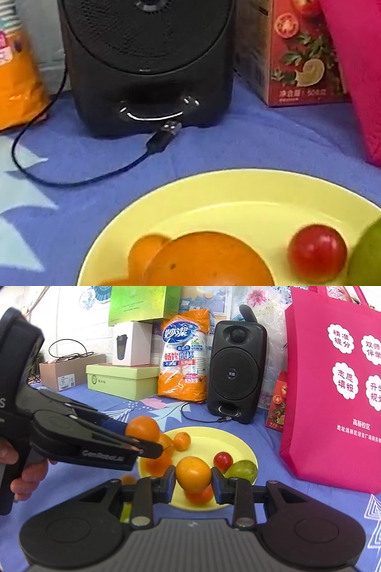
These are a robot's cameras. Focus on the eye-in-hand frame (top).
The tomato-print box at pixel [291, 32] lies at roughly 37.8 centimetres from the camera.
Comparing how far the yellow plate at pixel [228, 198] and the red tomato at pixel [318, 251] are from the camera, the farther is the yellow plate.
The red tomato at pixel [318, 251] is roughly 3.2 centimetres across.
